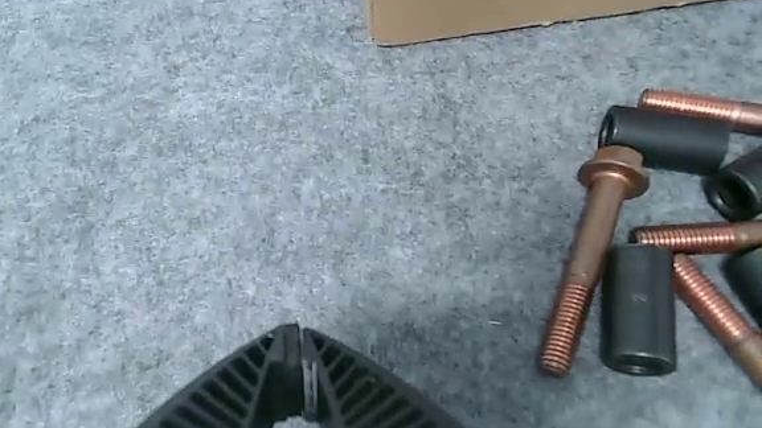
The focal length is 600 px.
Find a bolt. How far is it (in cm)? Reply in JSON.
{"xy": [590, 259], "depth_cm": 17.6}
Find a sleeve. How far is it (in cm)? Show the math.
Pixel: (642, 308)
Opposite edges: (638, 245), (638, 375)
Size in the image = 375 − 245 = 130 px
Real size ≈ 3.7 cm
Depth = focal length × real size / size in the image = 600 × 3.7 / 130 = 17.1 cm
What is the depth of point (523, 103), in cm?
21.6
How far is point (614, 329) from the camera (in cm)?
16.5
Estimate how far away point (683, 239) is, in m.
0.179
